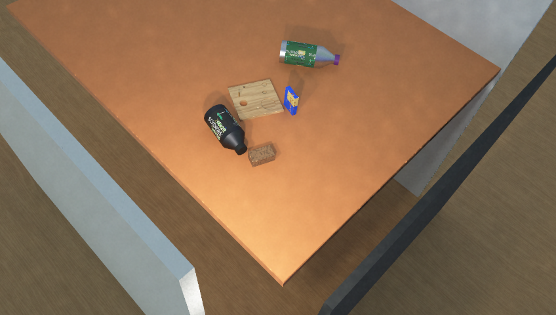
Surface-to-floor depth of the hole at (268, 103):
4 mm
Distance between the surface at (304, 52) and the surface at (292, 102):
182 mm
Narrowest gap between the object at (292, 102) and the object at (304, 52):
131 mm
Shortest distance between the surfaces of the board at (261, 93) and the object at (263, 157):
110 mm
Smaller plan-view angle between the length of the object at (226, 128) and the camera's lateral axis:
56°
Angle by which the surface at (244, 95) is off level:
0°
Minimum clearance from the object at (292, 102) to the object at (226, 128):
155 mm
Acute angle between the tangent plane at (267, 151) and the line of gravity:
90°
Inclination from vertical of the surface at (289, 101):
0°
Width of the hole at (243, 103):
22 mm
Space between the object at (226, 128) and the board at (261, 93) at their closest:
28 mm
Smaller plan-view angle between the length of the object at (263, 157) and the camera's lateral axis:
24°
